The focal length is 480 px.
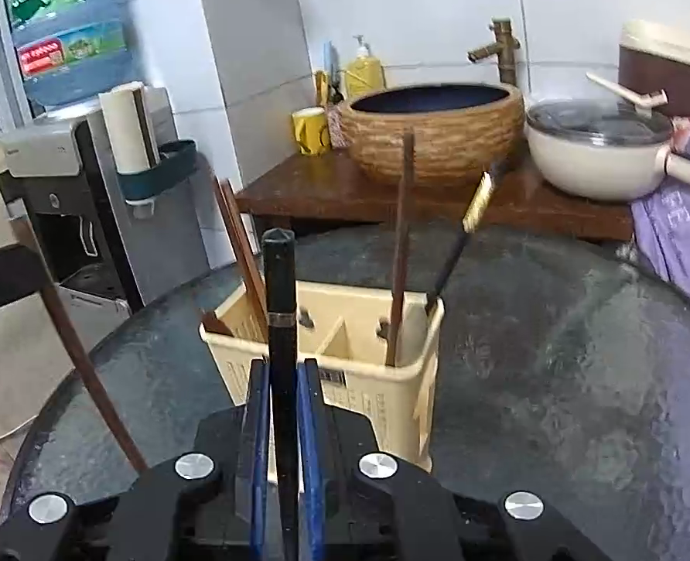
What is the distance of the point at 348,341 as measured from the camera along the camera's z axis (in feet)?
1.095

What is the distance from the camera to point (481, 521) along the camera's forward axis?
0.071m

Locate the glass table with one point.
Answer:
(629, 370)

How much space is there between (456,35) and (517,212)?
22.34 inches

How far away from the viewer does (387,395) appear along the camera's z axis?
0.839ft

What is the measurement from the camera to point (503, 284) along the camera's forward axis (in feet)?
1.902

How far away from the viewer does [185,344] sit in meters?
0.550

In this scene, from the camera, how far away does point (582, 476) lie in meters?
0.327

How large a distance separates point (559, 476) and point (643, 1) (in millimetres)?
1058

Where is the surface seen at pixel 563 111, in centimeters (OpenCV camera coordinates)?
(40.5, -29.4, 76.1)

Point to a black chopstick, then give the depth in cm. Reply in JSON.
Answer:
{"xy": [281, 370], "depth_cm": 11.3}

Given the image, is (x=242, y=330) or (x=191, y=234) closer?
(x=242, y=330)

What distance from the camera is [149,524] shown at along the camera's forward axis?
0.061 metres

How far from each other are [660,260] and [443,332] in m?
0.420

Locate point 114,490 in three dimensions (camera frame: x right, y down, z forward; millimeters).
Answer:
(-199, 194, 363)

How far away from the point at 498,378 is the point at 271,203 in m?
0.646

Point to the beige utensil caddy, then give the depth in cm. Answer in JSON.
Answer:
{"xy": [381, 370], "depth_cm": 24.8}

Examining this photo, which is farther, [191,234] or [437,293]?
[191,234]

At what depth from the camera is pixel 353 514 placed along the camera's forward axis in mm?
73

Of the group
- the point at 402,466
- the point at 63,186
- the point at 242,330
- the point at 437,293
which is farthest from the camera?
the point at 63,186
